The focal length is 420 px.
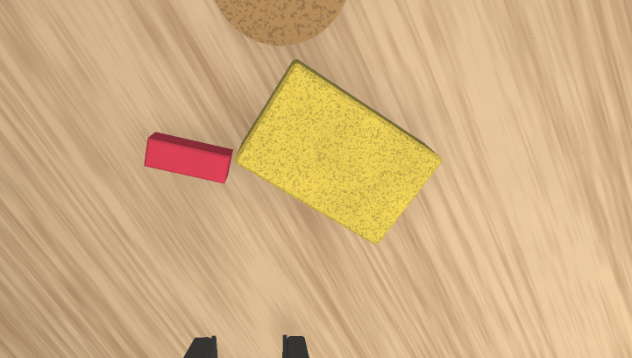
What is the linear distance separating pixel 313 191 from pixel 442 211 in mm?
110

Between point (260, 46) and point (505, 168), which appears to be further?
point (505, 168)

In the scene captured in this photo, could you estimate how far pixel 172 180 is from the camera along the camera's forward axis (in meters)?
0.30

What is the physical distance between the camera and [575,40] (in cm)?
28.8

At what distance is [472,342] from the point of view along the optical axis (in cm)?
37.0

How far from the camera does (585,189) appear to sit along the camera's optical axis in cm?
32.6

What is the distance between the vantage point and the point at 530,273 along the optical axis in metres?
0.35

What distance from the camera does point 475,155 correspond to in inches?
12.28

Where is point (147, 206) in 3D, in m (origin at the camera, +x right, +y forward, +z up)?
(-0.126, 0.310, -0.021)

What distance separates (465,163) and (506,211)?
2.09 inches

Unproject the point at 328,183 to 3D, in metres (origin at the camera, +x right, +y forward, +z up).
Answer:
(0.008, 0.275, -0.003)

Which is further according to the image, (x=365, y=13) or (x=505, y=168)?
(x=505, y=168)

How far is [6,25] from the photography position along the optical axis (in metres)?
0.26

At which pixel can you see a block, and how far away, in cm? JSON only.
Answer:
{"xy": [188, 157], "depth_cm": 27.9}

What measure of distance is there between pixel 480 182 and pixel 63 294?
33.7 centimetres

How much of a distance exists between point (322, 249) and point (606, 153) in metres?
0.22

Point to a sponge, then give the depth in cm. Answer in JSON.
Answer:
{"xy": [336, 153], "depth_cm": 26.8}

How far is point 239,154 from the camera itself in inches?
10.43
